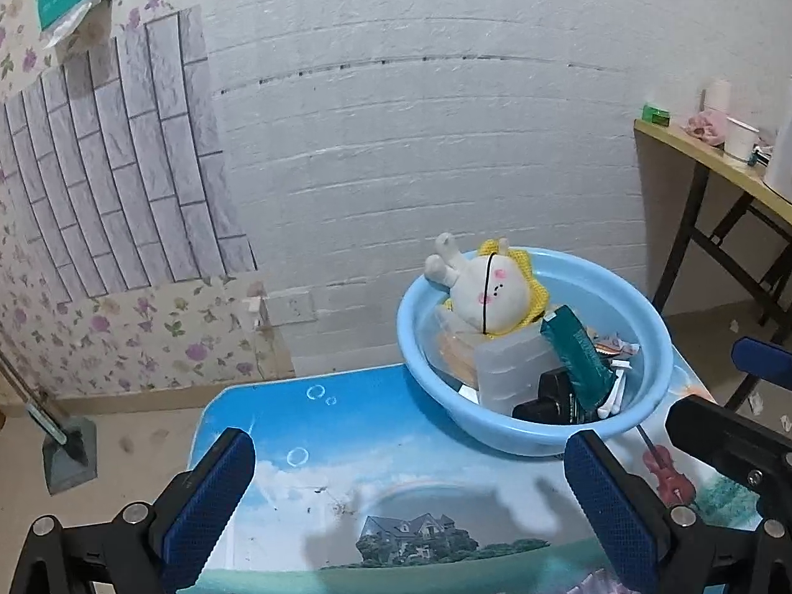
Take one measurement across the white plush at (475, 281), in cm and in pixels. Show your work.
Physical size ~ 7.3 cm
Opposite edges: (452, 301), (507, 255)
Apparent size = sqrt((507 - 452)**2 + (301 - 255)**2) = 72 px
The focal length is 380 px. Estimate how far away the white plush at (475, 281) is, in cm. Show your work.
Depth = focal length * physical size / apparent size = 380 * 7.3 / 72 = 38.5 cm
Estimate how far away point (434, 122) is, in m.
0.652
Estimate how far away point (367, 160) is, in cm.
68.6
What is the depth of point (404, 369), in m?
0.415
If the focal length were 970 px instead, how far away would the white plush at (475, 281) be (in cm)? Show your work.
Depth = focal length * physical size / apparent size = 970 * 7.3 / 72 = 98.3 cm
